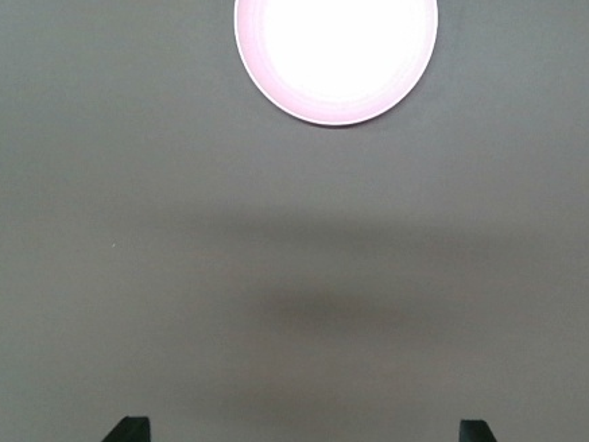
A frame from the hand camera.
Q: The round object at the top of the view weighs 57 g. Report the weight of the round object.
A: 57 g
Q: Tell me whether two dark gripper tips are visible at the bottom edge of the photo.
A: Yes, two dark gripper tips are visible at the bottom edge.
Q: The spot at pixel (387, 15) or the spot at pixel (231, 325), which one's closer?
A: the spot at pixel (387, 15)
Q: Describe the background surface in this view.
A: It is a plain, flat grey surface with some soft, darker shadows across it.
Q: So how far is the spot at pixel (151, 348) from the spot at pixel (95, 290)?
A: 9.3 centimetres
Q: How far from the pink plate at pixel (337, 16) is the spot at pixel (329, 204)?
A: 19.1 centimetres
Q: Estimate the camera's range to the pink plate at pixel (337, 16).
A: 52.4 centimetres
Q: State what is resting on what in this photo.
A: A round pink-and-white plate is resting on a flat grey surface.
